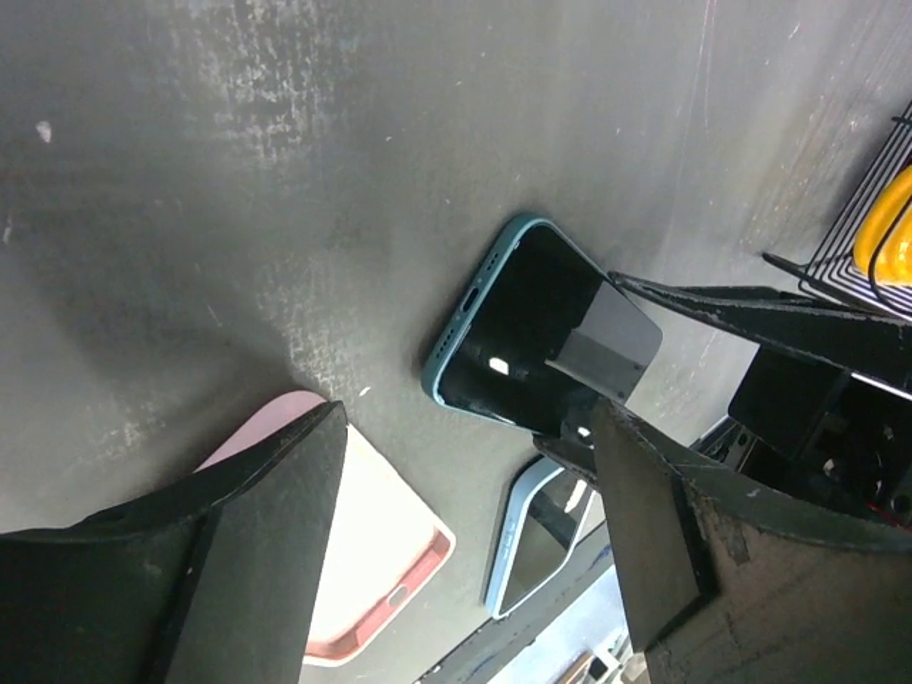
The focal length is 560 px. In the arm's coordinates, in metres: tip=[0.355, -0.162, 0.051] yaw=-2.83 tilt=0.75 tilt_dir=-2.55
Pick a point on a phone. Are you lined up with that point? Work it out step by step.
Phone: at (533, 288)
Where the gripper would land if lowered straight down: (386, 347)
Error right in the image ~ 0.059 m
Error up in the image ~ -0.002 m
Image right, in the arm's axes = (cos(yaw), sin(yaw)) = (cos(-2.83), sin(-2.83)) = (-0.952, -0.307)
Image up, in the arm's axes = (-sin(yaw), cos(yaw)) = (0.307, -0.952)
Move = error right * image right + error up * image up = 0.059 * (-0.952, -0.307) + (-0.002) * (0.307, -0.952) = (-0.057, -0.016) m
New position = tip + move = (0.355, -0.162) + (-0.057, -0.016) = (0.298, -0.178) m
Length of the move = sqrt((-0.057)**2 + (-0.016)**2) = 0.059 m
Lined up (within 0.02 m)? 0.059 >= 0.02, so no
